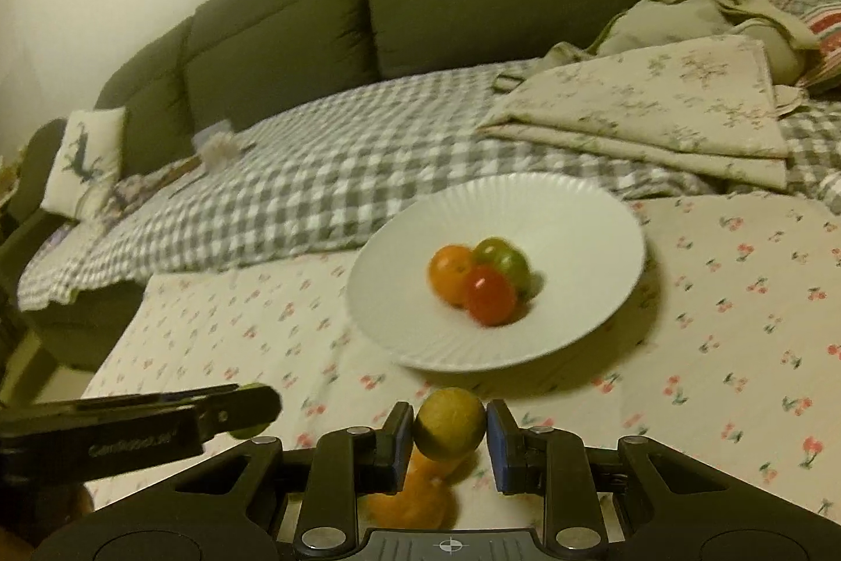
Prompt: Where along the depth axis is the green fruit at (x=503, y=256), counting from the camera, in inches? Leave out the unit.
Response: 11.8

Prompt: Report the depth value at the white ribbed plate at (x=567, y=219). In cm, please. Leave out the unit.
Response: 32.7

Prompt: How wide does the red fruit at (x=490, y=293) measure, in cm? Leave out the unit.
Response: 3.8

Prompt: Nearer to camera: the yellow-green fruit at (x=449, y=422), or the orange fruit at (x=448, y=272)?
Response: yellow-green fruit

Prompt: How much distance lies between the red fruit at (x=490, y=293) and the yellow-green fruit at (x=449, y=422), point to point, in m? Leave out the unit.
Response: 0.152

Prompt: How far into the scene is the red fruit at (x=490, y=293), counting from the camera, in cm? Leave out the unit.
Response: 27.2

